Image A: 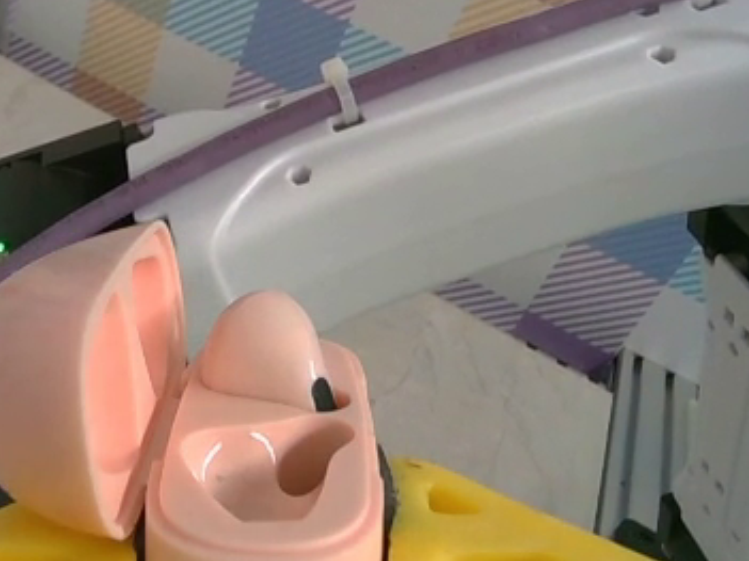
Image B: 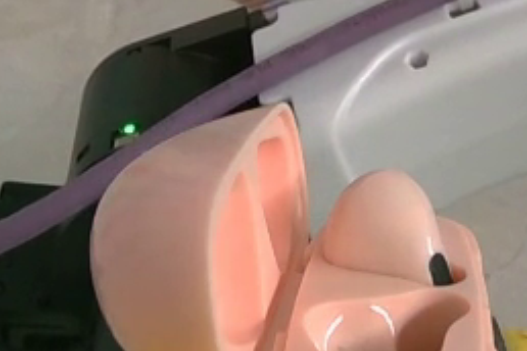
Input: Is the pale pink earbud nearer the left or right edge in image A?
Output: left
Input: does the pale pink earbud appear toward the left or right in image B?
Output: right
